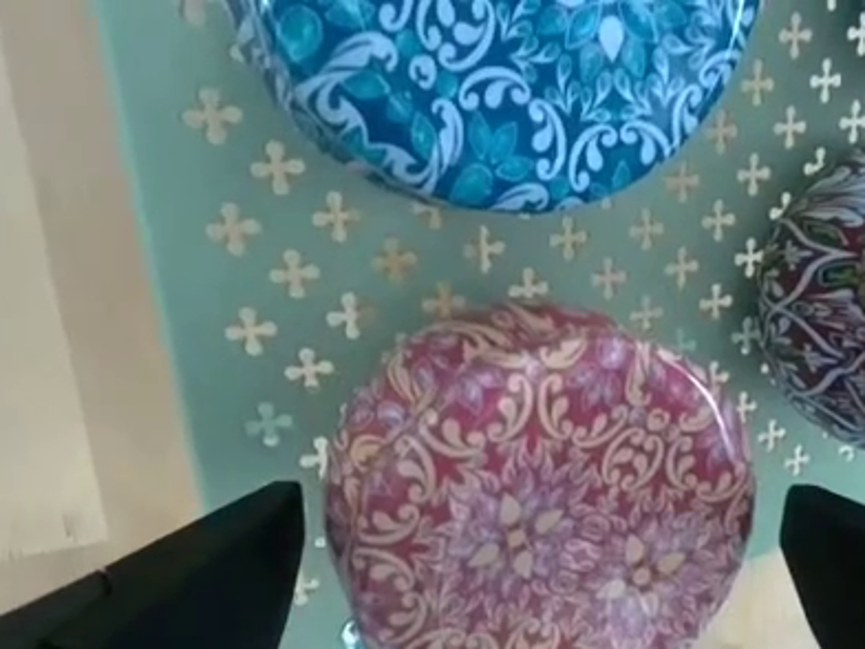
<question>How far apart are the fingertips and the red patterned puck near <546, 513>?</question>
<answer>The fingertips are 17 millimetres from the red patterned puck near <546, 513>.</answer>
